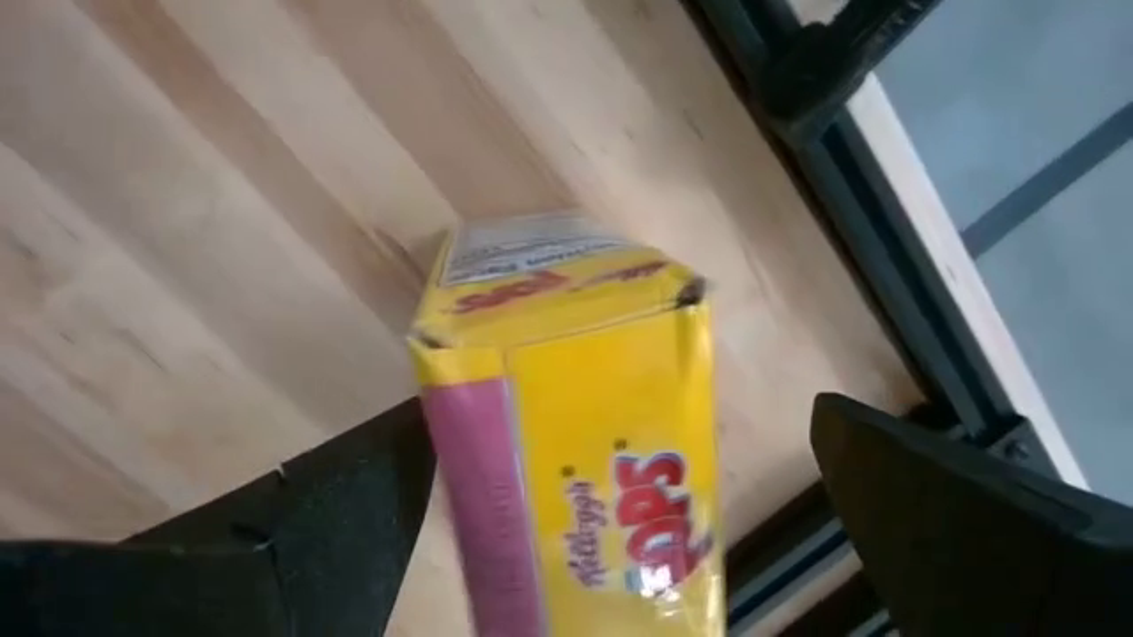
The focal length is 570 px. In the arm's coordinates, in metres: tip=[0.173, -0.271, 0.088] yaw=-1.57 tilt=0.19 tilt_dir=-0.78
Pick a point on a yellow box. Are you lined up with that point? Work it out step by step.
Yellow box: at (560, 342)
Going straight down, the gripper lands at: (632, 416)
Gap right in the image ≈ -0.017 m
Gap up in the image ≈ 0.022 m
Image right, in the arm's axes = (cos(yaw), sin(yaw)) = (cos(-1.57), sin(-1.57)) = (0.001, -1.000)
Image up, in the arm's axes = (-sin(yaw), cos(yaw)) = (1.000, 0.001)
Move = gap right × image right + gap up × image up = -0.017 × (0.001, -1.000) + 0.022 × (1.000, 0.001) = (0.022, 0.017) m
Target = tip + move = (0.173, -0.271) + (0.022, 0.017) = (0.195, -0.254) m
Length of the move = √(0.022² + 0.017²) = 0.028 m
Lined up (within 0.02 m)? 0.028 ≥ 0.02, so no
